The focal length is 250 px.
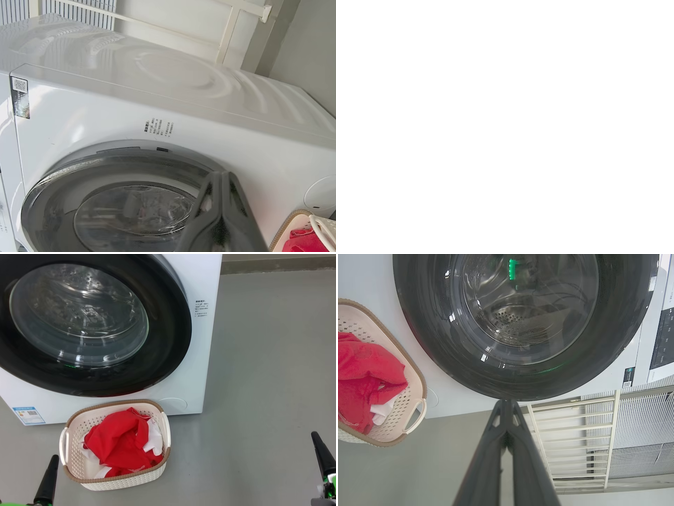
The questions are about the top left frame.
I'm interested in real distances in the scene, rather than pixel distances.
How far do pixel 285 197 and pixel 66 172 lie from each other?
1.414 feet

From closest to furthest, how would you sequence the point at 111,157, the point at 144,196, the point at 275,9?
the point at 111,157 < the point at 144,196 < the point at 275,9

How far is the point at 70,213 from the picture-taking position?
1.694 ft

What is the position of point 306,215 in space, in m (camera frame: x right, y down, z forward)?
(0.301, 0.193, 0.486)

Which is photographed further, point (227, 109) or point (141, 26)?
point (141, 26)

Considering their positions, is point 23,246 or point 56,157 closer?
point 56,157

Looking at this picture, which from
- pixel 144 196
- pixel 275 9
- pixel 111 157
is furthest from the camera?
pixel 275 9

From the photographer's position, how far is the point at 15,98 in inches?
17.08

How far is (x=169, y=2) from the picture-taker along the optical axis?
127.4 cm

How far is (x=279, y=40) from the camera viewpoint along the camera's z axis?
111.7 centimetres

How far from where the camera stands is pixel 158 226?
2.009ft

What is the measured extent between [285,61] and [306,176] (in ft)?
2.372

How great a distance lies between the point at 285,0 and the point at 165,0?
55.1 centimetres

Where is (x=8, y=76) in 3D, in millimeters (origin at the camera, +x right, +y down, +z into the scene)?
(-232, -70, 421)

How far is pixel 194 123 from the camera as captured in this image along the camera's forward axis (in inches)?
16.93

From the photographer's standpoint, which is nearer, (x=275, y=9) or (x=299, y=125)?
(x=299, y=125)

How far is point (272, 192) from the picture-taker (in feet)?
1.621

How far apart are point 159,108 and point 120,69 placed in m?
0.156

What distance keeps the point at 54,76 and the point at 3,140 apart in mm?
146

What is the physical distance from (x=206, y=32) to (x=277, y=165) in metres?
1.012

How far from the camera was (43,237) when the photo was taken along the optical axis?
50.7cm

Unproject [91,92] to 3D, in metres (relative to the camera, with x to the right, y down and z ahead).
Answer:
(-0.116, -0.050, 0.424)

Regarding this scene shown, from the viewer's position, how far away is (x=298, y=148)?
1.456ft
